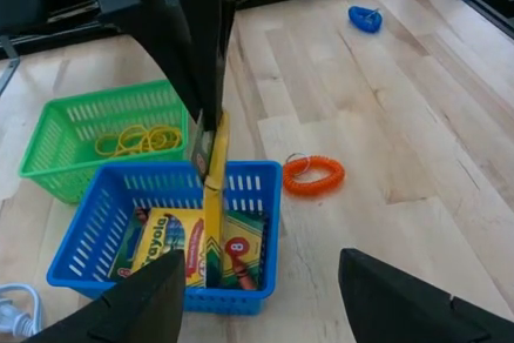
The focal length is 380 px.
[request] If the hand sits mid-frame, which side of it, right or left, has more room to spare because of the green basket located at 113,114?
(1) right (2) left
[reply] 1
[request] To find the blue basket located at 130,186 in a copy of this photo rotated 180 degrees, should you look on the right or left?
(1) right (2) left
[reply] 1
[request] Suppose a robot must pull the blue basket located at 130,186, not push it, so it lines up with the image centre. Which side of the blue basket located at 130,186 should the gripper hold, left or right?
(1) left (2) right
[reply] 2
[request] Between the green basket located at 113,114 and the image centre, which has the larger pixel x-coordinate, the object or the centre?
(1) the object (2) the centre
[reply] 2
